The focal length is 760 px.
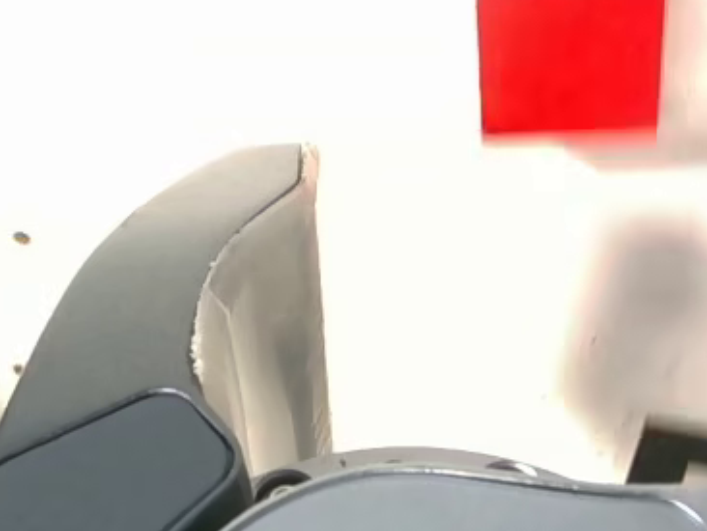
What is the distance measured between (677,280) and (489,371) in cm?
6.9

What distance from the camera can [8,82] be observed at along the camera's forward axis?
0.25m

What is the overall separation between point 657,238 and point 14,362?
25.5 centimetres

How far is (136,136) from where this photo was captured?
9.93 inches

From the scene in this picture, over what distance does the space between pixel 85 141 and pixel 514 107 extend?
5.93 inches

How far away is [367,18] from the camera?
21.8 cm

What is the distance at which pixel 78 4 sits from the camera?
0.23m

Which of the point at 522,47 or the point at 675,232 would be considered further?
the point at 675,232

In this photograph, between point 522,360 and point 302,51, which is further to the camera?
point 522,360

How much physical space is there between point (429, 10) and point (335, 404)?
15.0 centimetres

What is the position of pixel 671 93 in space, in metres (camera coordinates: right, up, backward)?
(0.089, 0.048, -0.213)

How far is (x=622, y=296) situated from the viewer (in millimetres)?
246

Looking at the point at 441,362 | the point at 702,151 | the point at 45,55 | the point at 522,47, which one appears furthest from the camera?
the point at 441,362

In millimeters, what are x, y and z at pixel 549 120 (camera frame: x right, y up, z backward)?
(48, 36, -187)

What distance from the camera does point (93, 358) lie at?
7.9 centimetres

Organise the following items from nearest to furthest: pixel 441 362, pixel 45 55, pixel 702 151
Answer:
1. pixel 702 151
2. pixel 45 55
3. pixel 441 362

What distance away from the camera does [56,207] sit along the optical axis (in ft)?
0.89

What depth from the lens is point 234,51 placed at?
23.1cm

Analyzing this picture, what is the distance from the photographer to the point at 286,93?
0.769ft

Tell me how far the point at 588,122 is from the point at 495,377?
11.3 cm

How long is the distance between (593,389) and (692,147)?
0.295 feet

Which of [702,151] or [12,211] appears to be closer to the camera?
[702,151]

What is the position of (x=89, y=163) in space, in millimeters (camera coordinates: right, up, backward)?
(-94, 36, -261)
